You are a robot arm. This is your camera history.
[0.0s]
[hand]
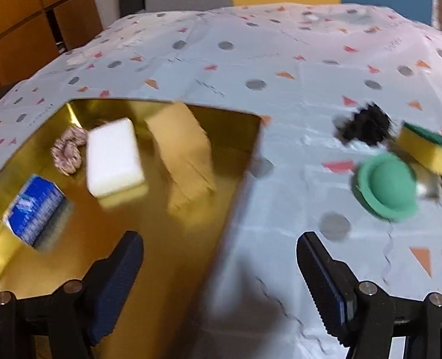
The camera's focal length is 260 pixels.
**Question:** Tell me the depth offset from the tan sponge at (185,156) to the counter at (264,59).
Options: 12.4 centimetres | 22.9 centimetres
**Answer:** 22.9 centimetres

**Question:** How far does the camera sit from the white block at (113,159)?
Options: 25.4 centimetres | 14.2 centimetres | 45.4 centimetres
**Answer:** 25.4 centimetres

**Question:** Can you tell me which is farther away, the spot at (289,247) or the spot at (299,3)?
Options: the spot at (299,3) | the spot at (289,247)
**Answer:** the spot at (299,3)

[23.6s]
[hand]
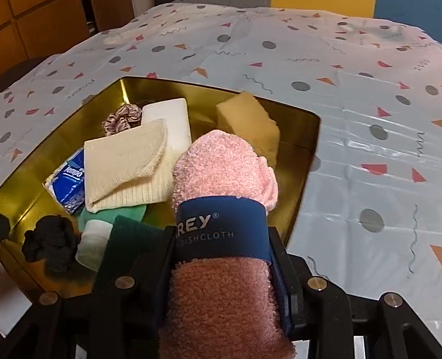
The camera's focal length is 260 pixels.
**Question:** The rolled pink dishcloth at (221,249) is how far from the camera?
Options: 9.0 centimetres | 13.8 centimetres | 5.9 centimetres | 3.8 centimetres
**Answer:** 9.0 centimetres

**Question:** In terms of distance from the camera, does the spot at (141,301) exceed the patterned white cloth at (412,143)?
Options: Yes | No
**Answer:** No

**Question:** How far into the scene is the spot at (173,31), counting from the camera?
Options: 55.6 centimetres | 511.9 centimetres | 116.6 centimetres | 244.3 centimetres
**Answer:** 55.6 centimetres

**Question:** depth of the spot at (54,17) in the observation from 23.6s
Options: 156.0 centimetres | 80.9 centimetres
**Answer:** 80.9 centimetres

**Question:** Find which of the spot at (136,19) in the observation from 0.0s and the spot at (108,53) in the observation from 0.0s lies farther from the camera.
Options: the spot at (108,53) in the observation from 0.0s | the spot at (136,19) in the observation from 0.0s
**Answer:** the spot at (136,19) in the observation from 0.0s

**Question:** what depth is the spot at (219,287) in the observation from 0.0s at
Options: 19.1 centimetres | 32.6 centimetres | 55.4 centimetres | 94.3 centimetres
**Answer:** 19.1 centimetres

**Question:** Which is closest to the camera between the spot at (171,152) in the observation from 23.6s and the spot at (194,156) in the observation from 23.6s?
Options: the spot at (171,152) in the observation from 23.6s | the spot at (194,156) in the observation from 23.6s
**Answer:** the spot at (194,156) in the observation from 23.6s

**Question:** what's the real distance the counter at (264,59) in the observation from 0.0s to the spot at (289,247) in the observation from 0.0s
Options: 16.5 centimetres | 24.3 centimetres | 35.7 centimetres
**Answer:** 35.7 centimetres

